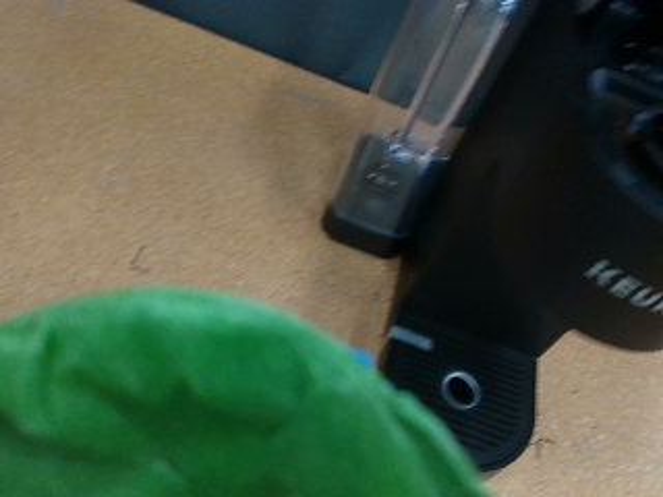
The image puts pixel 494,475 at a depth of 0.458 metres.
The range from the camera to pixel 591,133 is 0.269 metres.
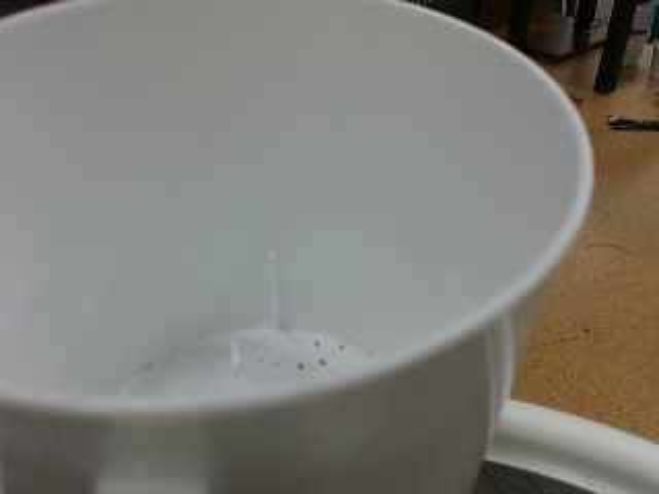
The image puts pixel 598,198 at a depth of 0.618 metres.
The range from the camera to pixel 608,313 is 0.483 metres.
